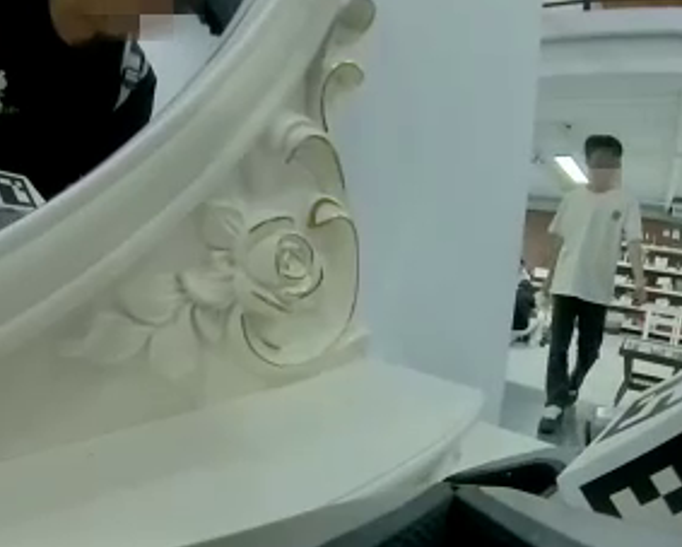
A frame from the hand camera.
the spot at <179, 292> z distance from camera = 22.8 centimeters
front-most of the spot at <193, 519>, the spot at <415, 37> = The spot at <193, 519>
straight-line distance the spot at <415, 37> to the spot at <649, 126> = 387.3 centimeters
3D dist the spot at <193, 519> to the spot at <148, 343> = 10.8 centimeters
